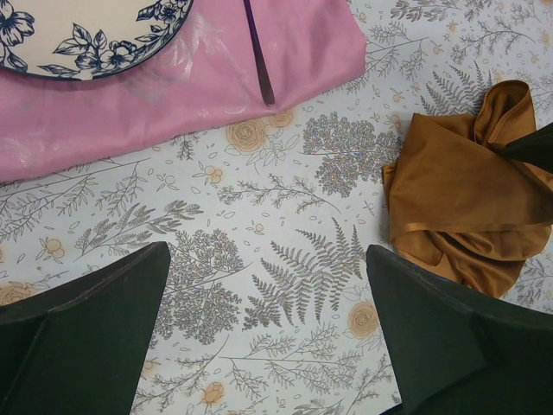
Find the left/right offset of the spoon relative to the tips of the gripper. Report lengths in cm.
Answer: 0.4 cm to the left
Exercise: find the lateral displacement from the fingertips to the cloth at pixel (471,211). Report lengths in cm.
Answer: 22.4 cm to the right
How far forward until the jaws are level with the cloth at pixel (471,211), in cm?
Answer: 15.8 cm
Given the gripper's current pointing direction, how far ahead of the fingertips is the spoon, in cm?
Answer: 22.0 cm
